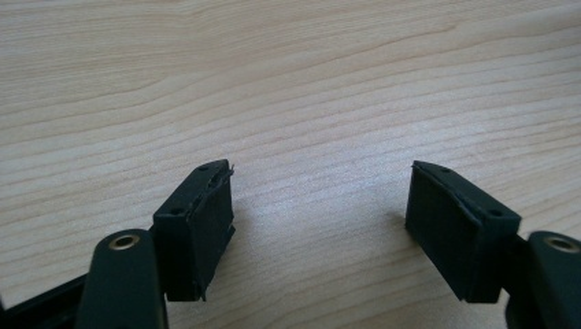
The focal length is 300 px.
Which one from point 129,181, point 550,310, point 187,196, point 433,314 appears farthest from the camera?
point 129,181

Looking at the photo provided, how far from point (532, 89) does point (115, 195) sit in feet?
0.63

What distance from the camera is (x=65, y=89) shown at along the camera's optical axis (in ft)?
0.46

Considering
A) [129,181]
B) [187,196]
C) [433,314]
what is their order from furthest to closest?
[129,181] → [433,314] → [187,196]

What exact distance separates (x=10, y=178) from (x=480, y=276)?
0.537ft

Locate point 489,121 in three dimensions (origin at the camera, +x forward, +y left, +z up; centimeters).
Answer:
(13.2, -8.9, 1.9)

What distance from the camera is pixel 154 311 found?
0.146 feet

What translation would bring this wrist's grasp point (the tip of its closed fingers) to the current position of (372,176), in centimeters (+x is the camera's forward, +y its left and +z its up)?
(0.5, -2.3, 0.3)

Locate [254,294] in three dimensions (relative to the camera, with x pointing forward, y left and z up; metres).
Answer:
(0.098, 0.012, -0.043)

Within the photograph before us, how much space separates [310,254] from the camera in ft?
0.34

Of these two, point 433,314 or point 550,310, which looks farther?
point 433,314

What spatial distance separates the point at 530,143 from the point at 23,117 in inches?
8.79

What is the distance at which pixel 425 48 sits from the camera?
155 mm

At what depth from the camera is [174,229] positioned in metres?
0.06

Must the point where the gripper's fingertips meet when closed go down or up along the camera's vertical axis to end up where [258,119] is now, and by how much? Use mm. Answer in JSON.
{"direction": "up", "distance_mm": 27}

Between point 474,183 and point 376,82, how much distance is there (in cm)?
6.2

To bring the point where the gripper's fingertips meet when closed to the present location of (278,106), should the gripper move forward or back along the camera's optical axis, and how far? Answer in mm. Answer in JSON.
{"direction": "forward", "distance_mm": 22}

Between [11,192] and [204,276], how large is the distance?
101mm

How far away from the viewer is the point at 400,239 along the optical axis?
107 millimetres

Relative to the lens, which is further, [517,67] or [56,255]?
[517,67]

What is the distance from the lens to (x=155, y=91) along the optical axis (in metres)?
0.14

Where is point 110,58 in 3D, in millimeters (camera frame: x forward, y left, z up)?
(151, 93, 55)

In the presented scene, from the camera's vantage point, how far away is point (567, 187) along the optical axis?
11.6cm

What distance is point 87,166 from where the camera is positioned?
0.395 feet

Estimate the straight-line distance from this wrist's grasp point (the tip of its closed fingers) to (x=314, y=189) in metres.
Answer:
0.003

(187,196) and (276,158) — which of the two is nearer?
(187,196)

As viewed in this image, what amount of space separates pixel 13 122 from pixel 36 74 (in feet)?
0.10
